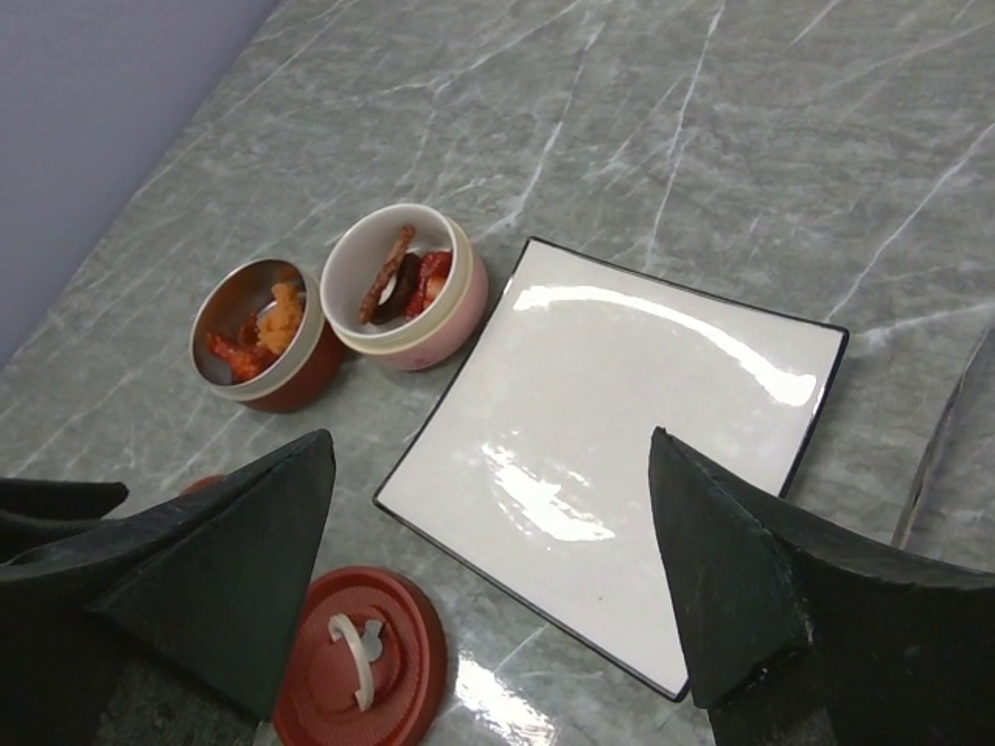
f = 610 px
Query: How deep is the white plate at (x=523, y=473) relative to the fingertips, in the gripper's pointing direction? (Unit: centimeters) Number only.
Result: 11.2
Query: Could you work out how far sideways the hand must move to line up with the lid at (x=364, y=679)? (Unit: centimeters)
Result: 7.6 left
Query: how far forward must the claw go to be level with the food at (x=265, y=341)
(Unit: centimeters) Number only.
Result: 23.0
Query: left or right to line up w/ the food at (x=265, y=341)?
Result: left
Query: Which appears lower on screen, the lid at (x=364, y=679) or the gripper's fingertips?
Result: the lid at (x=364, y=679)
